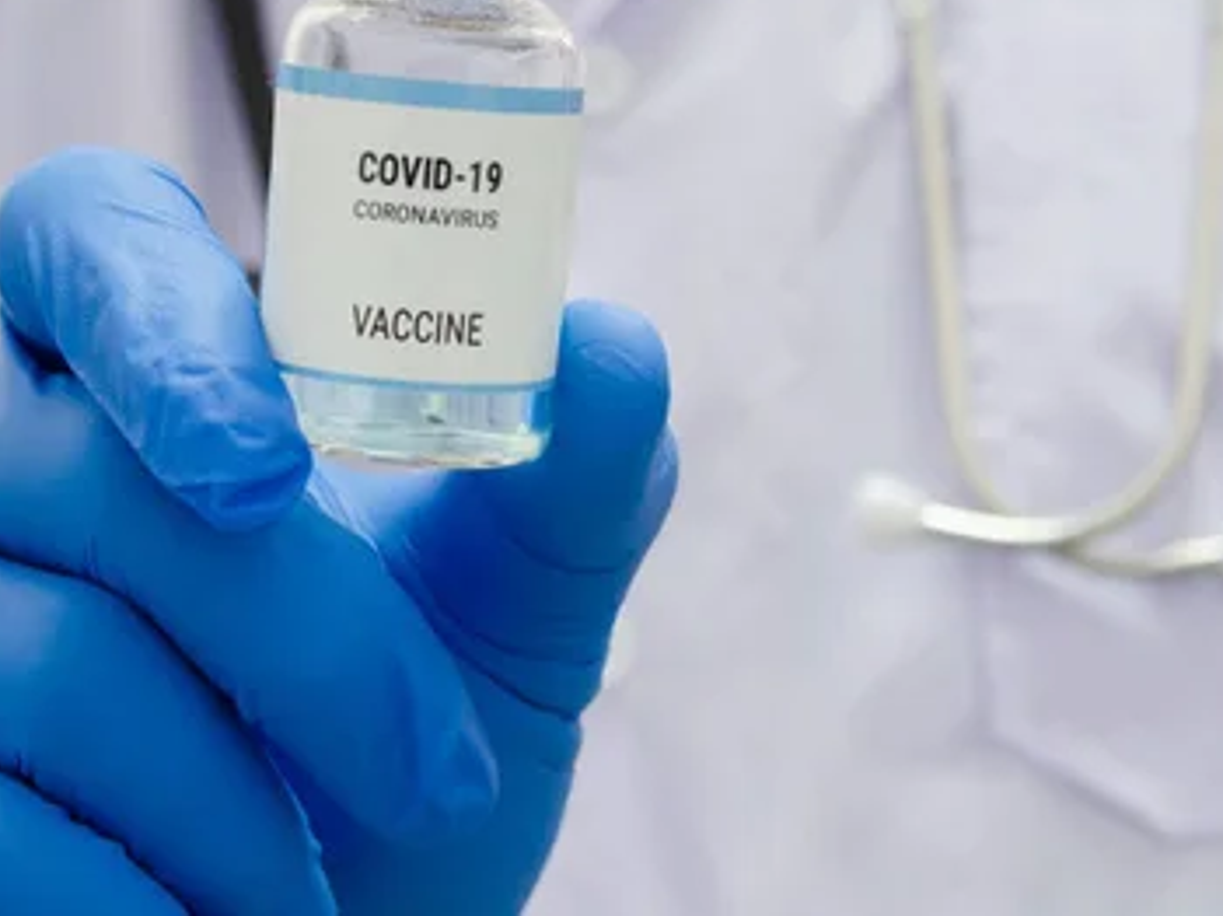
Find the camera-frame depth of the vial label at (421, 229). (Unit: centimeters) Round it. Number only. 35
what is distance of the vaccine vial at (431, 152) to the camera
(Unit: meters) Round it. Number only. 0.35
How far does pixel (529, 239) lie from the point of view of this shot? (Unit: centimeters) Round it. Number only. 36
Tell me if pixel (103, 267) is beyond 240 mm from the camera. Yes
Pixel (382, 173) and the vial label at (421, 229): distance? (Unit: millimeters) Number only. 7
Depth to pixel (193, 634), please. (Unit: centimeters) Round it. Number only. 40
